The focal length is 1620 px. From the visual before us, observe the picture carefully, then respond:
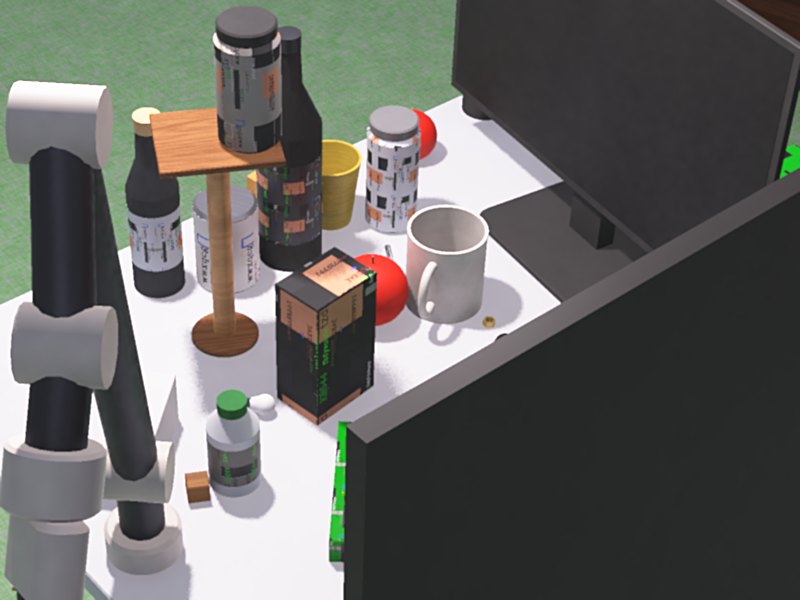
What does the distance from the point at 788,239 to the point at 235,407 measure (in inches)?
23.06

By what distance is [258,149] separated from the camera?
5.324 ft

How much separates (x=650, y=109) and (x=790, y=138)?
184.4cm

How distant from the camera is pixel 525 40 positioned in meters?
1.92

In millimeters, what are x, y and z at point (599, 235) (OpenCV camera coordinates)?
(239, -77, 1941)

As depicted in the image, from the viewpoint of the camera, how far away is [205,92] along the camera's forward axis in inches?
140.31

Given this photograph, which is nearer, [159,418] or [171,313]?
[159,418]

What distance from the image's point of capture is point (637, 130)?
1787 mm

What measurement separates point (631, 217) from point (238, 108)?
50.5 centimetres

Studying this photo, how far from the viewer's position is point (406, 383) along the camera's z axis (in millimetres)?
1775

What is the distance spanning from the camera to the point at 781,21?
3.88m

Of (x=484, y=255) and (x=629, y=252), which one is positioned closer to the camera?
(x=484, y=255)

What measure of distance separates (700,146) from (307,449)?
519mm

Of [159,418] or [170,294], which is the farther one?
[170,294]

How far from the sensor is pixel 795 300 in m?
1.31

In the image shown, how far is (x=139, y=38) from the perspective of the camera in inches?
146.86

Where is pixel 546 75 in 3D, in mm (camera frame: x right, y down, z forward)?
(172, -264, 1908)

